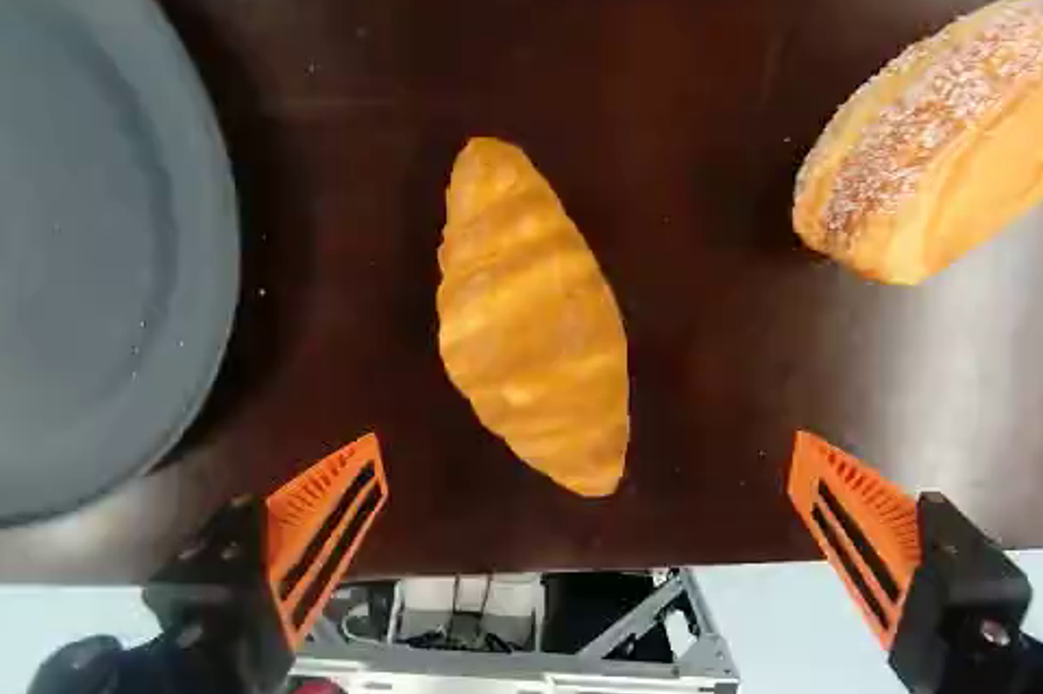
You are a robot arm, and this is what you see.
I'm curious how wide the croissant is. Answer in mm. 64
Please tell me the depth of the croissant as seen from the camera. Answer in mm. 174
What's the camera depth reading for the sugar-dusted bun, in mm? 156
